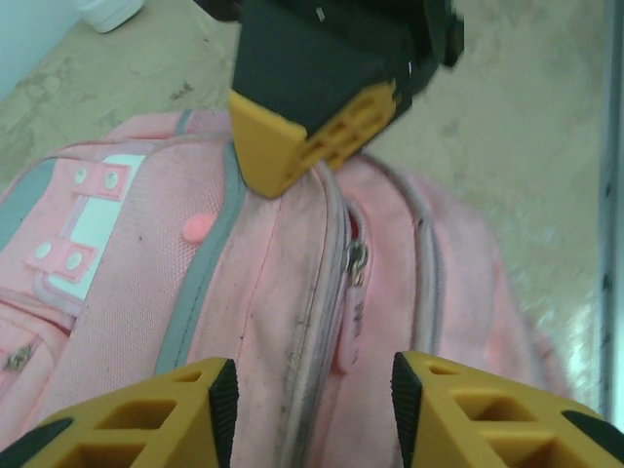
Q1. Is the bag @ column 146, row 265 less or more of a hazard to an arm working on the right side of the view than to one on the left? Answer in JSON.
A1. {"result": "less"}

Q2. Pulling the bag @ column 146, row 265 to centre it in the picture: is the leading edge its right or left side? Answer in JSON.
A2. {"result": "right"}

